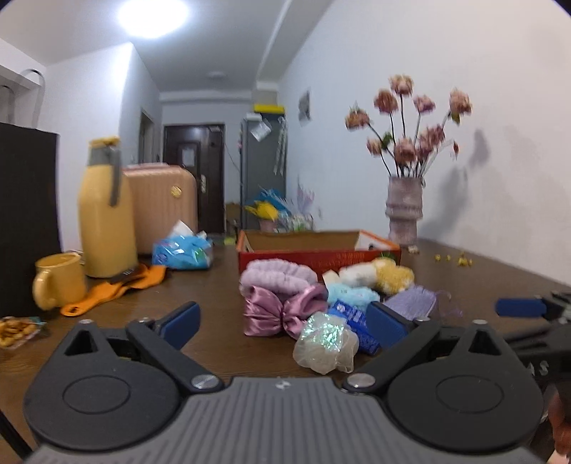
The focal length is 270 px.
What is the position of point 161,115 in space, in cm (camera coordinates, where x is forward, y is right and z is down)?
(412.7, -225.0, -225.3)

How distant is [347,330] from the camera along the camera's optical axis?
0.24m

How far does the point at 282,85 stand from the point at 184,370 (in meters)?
3.88

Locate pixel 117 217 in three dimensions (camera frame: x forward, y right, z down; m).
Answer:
(0.487, -0.355, -0.044)

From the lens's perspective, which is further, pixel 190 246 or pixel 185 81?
pixel 185 81

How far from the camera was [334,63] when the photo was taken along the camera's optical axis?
5.488ft

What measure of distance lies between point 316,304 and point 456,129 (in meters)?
0.87

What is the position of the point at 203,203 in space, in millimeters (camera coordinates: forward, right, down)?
(4719, -1481, -632)

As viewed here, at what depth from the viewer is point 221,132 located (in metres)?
4.56

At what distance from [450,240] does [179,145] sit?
469.8cm

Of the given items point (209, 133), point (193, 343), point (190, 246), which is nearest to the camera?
point (193, 343)

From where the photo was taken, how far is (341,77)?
161.2 cm

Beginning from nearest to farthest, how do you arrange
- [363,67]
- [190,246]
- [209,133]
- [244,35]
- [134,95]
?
1. [190,246]
2. [363,67]
3. [244,35]
4. [134,95]
5. [209,133]

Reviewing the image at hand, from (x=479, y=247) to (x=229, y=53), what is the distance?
11.356 ft

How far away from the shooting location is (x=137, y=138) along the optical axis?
299.9 cm

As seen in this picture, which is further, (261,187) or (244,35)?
(261,187)

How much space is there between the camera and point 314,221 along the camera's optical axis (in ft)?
7.69

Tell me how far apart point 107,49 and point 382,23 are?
295.2 centimetres

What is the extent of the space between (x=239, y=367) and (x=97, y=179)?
470 millimetres

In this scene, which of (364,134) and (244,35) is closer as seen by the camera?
(364,134)

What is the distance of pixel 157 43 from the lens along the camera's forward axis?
2.24 m

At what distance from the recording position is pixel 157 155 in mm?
4124

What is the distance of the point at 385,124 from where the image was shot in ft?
3.96
